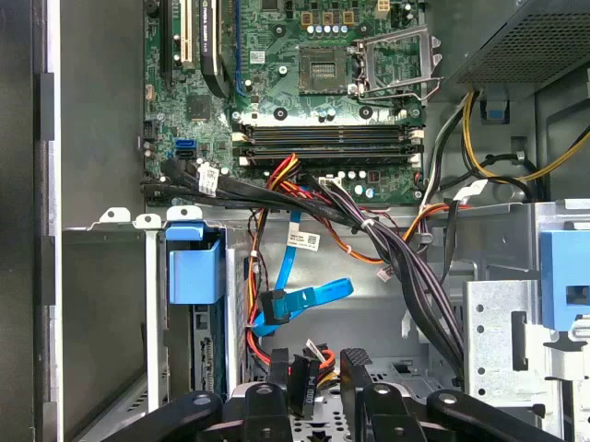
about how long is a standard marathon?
about 42 kilometres

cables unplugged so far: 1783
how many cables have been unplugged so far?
1783 cables have been unplugged so far.

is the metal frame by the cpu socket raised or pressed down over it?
it's raised, swung away from the socket.

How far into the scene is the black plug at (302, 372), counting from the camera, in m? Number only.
0.158

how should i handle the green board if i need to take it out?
hold it by the edges and ground yourself first

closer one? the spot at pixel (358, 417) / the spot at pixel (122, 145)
spot at pixel (358, 417)

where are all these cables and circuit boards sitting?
they're inside an opened metal computer case.

